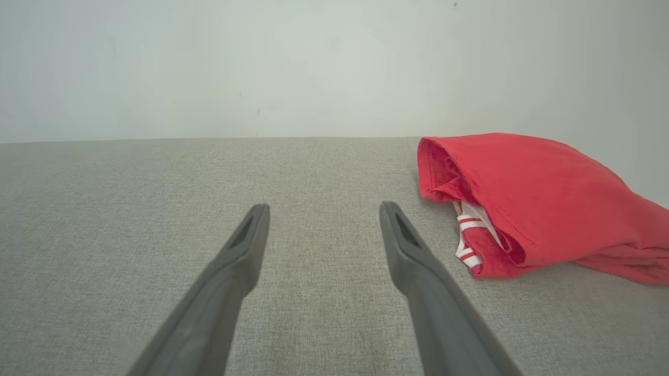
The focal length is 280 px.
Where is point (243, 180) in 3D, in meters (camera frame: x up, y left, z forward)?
(0.008, 0.103, 0.314)

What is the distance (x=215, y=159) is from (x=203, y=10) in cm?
32.7

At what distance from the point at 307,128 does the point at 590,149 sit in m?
0.666

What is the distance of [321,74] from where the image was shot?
1.863 ft

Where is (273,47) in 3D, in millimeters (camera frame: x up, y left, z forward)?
(268, 117, 543)

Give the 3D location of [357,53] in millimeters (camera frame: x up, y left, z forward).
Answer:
(260, -44, 552)

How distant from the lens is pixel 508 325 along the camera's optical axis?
17.9 cm

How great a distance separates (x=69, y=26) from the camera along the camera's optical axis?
0.507m

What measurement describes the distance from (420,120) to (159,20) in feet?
1.778

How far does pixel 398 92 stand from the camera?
587mm

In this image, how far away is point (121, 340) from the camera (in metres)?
0.164

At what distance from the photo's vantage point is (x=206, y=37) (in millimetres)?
531

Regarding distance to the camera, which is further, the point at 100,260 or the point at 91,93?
the point at 91,93

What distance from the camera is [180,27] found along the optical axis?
0.521 meters

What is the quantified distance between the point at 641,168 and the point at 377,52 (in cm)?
73.1

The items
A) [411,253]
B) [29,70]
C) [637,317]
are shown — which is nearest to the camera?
[411,253]

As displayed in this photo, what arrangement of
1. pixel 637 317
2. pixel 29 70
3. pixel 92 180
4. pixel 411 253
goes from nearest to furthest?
pixel 411 253, pixel 637 317, pixel 92 180, pixel 29 70

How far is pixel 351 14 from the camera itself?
1.706 ft

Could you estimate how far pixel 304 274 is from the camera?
0.679ft

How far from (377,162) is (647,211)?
0.256 metres

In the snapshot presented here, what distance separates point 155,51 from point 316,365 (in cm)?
62.3

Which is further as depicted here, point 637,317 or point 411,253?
point 637,317

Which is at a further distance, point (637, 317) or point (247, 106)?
point (247, 106)
